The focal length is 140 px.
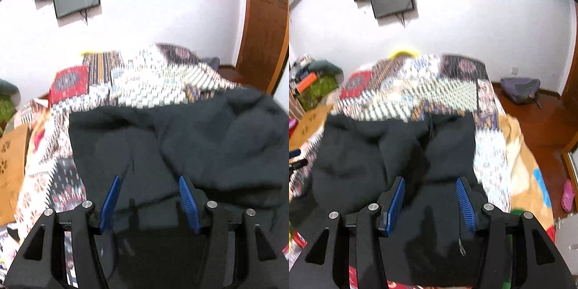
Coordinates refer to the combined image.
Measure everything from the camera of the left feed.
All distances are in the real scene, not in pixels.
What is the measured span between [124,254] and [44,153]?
0.318m

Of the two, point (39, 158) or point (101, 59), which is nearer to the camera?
point (39, 158)

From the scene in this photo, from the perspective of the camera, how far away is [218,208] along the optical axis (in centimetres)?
6.5

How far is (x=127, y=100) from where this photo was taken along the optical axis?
348 millimetres

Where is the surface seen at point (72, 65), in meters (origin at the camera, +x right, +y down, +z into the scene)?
(-0.323, -0.343, 0.469)

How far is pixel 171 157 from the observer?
0.669 ft

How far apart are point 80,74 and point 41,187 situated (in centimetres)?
43.8

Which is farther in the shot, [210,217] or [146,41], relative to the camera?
[146,41]

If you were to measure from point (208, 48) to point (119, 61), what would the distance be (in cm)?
156.5

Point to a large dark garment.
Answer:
[205, 142]

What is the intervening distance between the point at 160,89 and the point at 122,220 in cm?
33.0

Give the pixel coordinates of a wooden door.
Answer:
[264,38]

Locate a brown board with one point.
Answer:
(6, 169)

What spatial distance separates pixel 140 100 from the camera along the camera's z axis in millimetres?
338

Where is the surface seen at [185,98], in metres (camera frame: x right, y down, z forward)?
(0.113, -0.129, 0.358)

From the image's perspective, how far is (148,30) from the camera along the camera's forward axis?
1031 mm

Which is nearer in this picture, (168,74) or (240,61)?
(168,74)

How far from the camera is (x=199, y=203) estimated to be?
76 millimetres

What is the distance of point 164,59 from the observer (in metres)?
0.548

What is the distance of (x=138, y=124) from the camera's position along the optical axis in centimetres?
27.1
